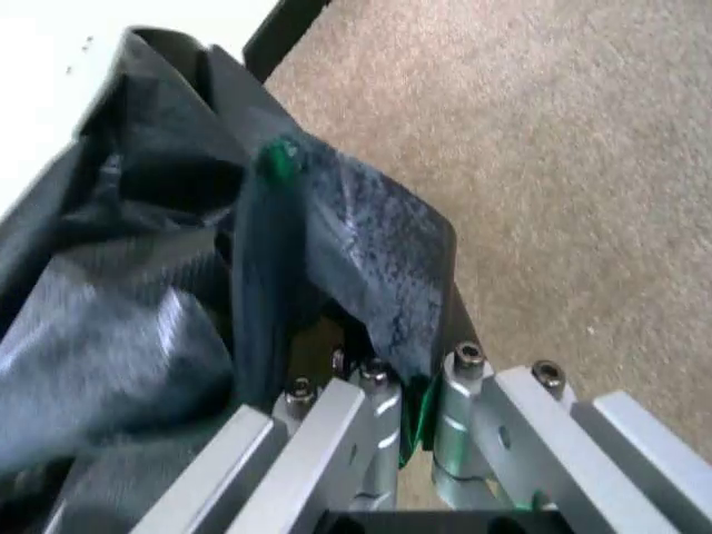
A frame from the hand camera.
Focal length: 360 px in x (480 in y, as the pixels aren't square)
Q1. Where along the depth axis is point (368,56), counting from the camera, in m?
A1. 0.471 meters.

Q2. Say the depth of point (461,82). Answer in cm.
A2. Close to 39.2 centimeters.

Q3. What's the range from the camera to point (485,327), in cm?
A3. The depth is 32.9 centimeters.

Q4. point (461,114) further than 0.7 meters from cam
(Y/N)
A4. N

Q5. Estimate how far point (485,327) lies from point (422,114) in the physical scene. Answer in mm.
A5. Around 197 millimeters, point to point.

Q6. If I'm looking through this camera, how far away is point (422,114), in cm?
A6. 41.0 centimeters from the camera.

